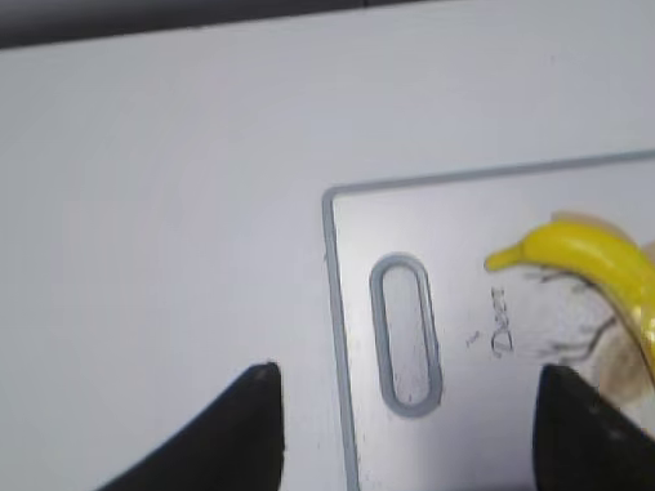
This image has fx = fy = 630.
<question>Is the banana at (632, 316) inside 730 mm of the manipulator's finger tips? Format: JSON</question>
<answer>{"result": true}</answer>
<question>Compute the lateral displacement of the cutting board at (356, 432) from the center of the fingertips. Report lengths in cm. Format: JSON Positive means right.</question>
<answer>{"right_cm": -3}</answer>
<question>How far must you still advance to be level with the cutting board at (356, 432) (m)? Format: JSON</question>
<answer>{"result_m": 0.25}</answer>
